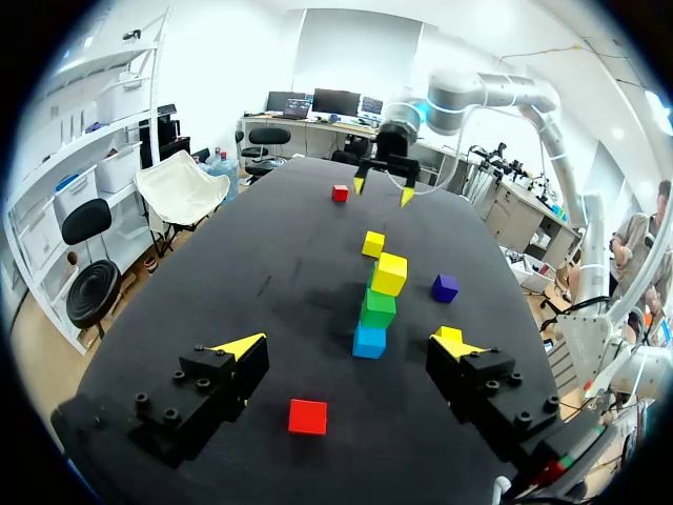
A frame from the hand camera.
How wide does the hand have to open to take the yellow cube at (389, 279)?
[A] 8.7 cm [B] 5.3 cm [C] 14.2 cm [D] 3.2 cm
D
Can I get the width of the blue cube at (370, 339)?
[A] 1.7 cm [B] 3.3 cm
B
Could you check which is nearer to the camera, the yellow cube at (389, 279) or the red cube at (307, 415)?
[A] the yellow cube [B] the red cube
B
